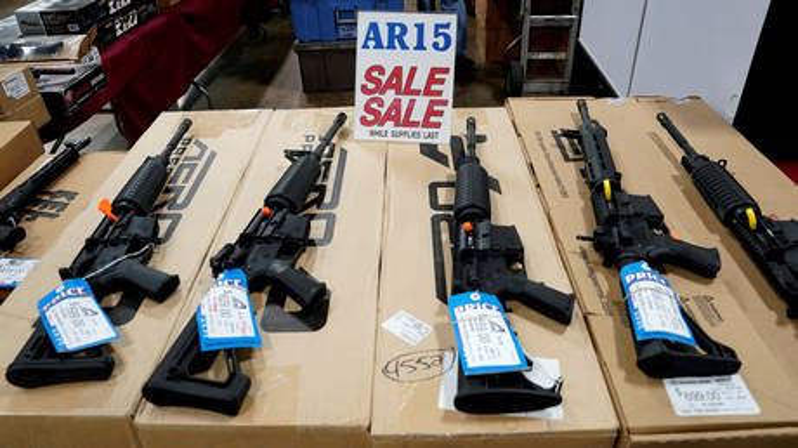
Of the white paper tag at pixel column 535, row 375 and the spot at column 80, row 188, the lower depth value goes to the white paper tag at pixel column 535, row 375.
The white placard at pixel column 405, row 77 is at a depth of 129.0cm.
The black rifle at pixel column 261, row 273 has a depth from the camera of 95.2cm.
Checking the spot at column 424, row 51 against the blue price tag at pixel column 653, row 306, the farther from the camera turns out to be the spot at column 424, row 51.
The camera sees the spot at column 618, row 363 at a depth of 81.9cm.
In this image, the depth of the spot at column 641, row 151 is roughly 127.6cm.
